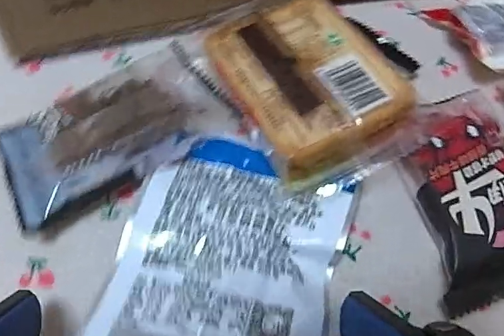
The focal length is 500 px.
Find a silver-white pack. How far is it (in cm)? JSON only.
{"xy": [224, 265], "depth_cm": 15.9}
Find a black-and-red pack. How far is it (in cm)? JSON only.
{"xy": [487, 212], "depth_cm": 14.7}
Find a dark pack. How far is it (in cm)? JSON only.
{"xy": [90, 139], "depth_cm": 18.1}
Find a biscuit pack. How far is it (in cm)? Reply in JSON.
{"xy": [303, 79], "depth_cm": 17.3}
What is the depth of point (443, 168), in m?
0.160
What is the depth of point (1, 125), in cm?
20.9
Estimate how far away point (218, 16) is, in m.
0.221
